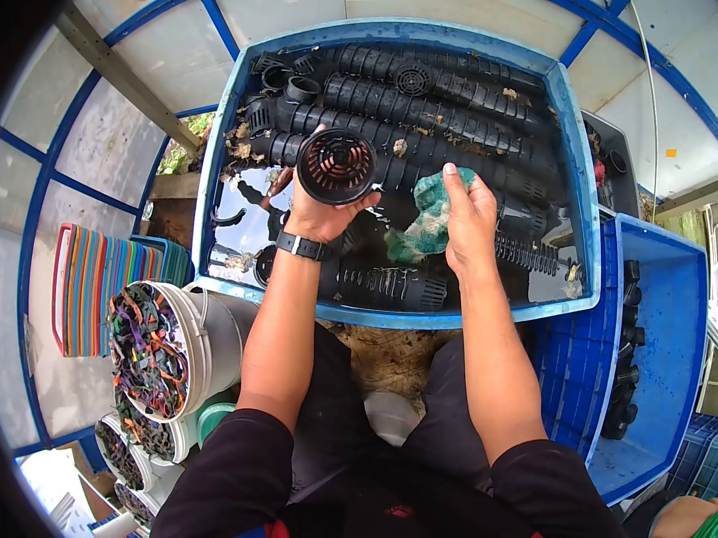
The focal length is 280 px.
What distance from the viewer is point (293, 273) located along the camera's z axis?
0.32 metres

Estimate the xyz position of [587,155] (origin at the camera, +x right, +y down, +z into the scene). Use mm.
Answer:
(457, -240, 381)

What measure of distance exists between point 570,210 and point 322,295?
1.705ft

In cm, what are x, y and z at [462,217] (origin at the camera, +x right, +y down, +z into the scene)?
(11.2, -5.7, 28.1)

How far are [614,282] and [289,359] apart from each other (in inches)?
24.71

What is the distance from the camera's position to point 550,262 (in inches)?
16.29

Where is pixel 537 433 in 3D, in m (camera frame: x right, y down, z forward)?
(0.221, 0.214, 0.251)

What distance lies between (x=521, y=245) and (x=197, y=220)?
0.60 metres

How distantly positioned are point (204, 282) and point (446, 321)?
17.03 inches

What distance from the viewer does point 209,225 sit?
475mm

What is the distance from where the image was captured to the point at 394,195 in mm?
457

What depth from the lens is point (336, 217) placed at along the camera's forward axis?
0.34 m

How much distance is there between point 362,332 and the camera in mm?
868

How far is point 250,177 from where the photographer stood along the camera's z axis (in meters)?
0.49

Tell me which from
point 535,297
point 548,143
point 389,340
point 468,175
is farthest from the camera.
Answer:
point 389,340

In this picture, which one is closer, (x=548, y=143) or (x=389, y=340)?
(x=548, y=143)

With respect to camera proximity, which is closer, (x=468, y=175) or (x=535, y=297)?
(x=468, y=175)

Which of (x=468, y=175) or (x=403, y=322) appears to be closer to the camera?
(x=468, y=175)

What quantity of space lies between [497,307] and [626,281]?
91.3cm

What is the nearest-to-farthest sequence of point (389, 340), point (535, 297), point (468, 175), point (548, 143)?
point (468, 175)
point (535, 297)
point (548, 143)
point (389, 340)

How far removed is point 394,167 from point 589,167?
40.3cm

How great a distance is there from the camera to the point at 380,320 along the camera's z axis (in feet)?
1.39

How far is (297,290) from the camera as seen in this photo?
0.32m
